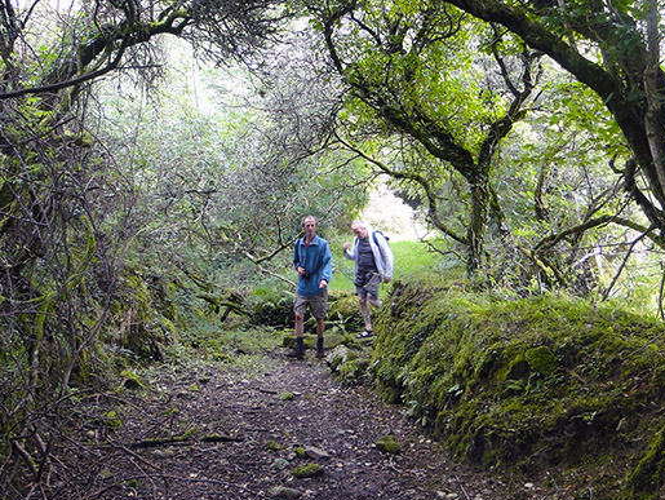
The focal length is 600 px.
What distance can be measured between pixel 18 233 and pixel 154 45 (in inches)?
134

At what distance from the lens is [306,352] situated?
442 inches

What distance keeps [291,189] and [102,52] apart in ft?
26.0

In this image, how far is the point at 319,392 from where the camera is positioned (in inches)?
323

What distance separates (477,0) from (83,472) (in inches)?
194

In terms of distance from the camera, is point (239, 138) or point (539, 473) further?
point (239, 138)

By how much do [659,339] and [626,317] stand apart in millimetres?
744

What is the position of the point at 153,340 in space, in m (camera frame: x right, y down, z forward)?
(-2.70, 1.35, 8.98)

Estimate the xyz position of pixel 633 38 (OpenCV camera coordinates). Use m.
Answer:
(2.04, -1.44, 4.03)

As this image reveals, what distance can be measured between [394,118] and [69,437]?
691cm

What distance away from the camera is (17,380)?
421cm

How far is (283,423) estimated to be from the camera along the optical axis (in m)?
6.70

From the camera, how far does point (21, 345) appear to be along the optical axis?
4773 mm

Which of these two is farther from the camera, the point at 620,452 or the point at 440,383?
the point at 440,383

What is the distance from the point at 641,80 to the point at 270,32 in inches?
163

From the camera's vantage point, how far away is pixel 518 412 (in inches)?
190

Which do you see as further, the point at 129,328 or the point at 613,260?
the point at 613,260

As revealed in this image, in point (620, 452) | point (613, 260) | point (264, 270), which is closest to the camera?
point (620, 452)

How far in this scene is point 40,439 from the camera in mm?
4051

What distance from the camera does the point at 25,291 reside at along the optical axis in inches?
212

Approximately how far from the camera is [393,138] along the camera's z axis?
1108cm

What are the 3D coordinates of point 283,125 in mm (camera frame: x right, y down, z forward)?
(-983, -2481, 11799)

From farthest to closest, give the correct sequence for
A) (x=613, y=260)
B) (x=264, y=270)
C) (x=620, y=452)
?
(x=264, y=270)
(x=613, y=260)
(x=620, y=452)
